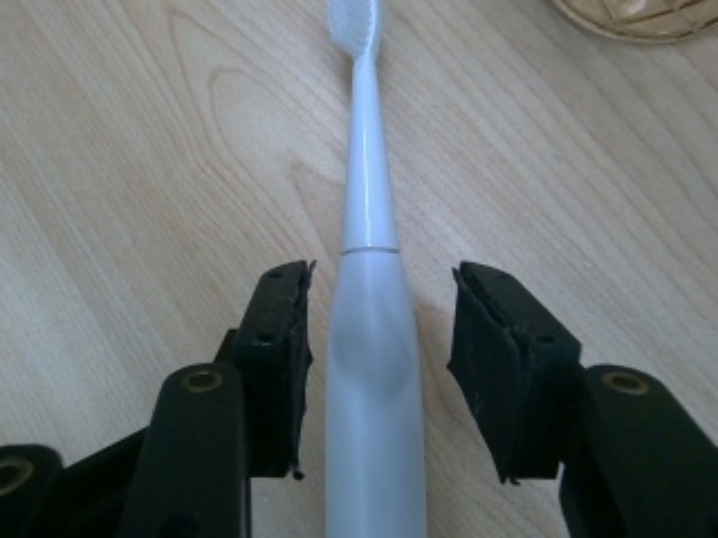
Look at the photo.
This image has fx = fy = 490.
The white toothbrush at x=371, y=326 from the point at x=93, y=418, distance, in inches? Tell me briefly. Just about 3.7 inches.
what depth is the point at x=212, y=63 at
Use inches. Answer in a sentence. I'd estimate 6.1 inches.
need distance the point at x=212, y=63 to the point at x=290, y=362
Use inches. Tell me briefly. roughly 4.7 inches
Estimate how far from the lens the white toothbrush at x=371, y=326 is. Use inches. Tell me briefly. 4.1 inches or so.
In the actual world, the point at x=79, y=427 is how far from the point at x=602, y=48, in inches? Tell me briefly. Around 7.5 inches, point to point.
